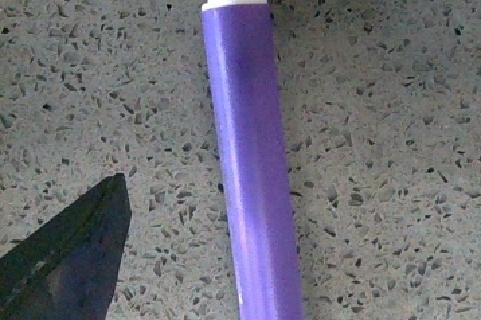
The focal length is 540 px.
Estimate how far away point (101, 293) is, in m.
0.088
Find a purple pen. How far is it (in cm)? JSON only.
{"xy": [234, 15], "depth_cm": 12.1}
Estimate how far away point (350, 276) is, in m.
0.137
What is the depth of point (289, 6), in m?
0.134
